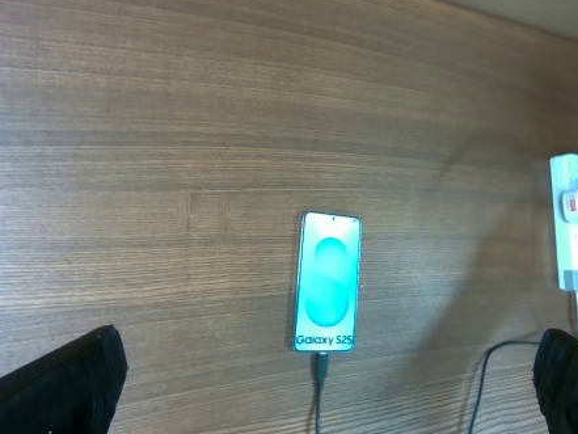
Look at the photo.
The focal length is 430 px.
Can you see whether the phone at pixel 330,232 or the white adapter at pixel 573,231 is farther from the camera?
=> The white adapter.
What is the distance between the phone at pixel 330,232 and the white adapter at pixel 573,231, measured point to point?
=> 38.7 centimeters.
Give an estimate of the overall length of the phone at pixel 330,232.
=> 14.2 centimeters.
